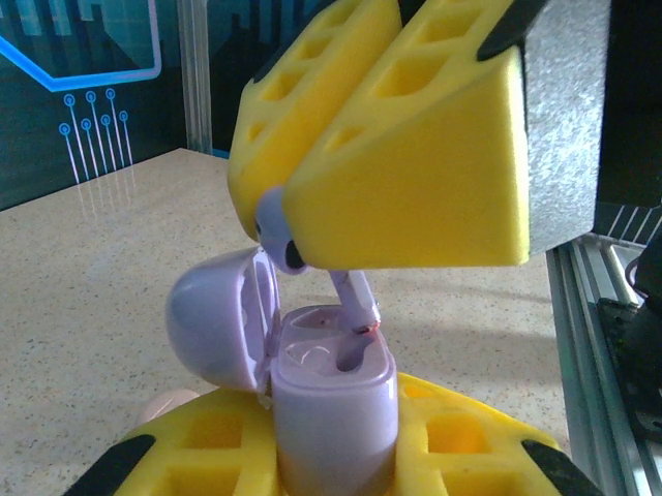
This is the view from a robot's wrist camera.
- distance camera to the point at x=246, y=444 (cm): 6.0
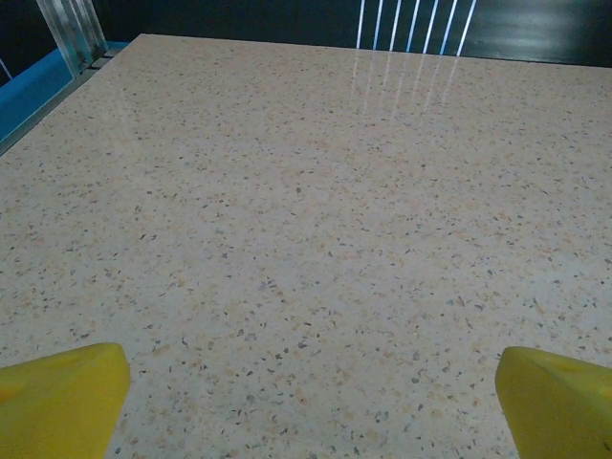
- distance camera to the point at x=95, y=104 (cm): 32.4
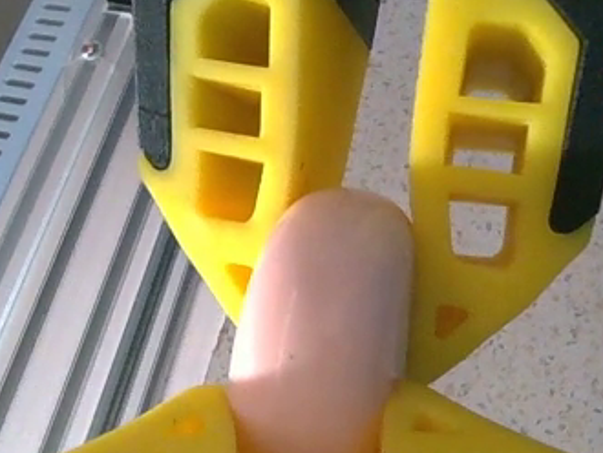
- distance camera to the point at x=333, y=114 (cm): 11.5
